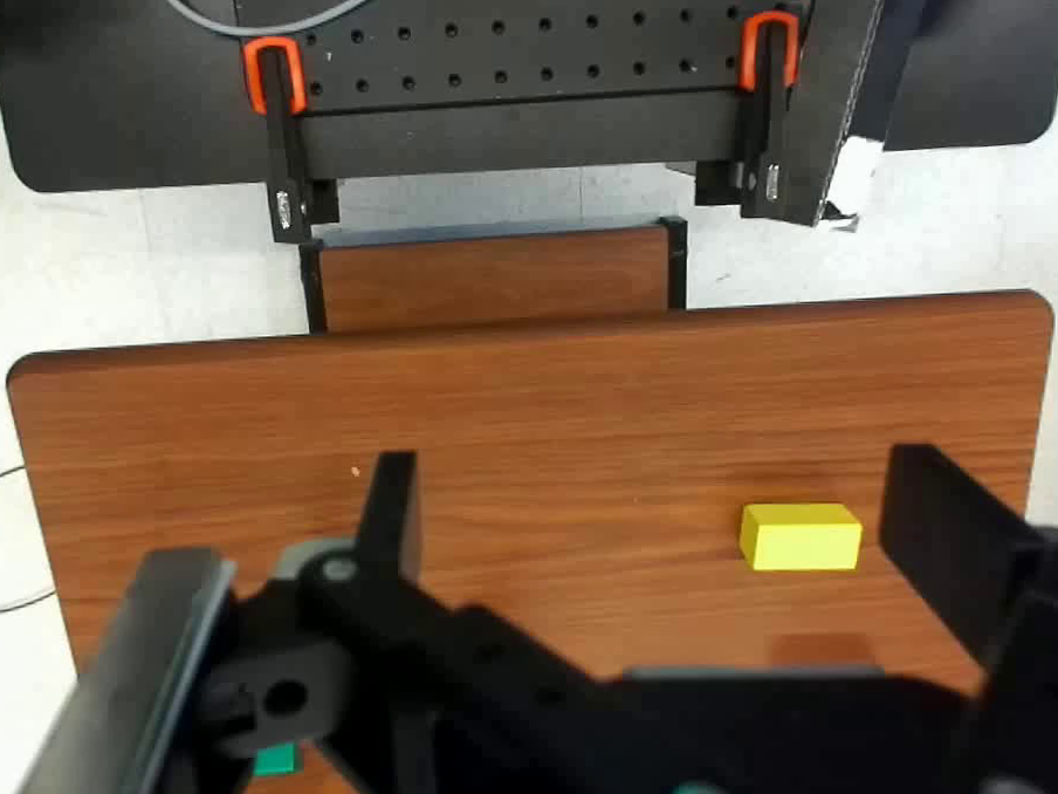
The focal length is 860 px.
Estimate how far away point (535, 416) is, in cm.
50.0
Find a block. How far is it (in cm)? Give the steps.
Location: (798, 536)
Edges: (740, 536), (860, 536)
Apparent size = 860 - 740 = 120 px
Physical size ~ 6.8 cm
Distance from the camera = focal length * physical size / apparent size = 860 * 6.8 / 120 = 48.7 cm
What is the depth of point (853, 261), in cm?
128.0
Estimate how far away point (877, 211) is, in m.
1.25
